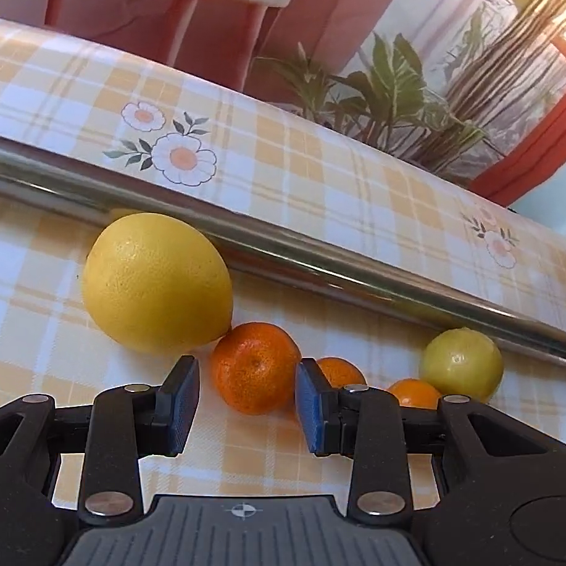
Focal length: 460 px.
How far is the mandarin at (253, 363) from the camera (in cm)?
19.6
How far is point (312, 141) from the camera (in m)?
0.321
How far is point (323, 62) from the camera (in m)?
0.584
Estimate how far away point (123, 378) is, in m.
0.187
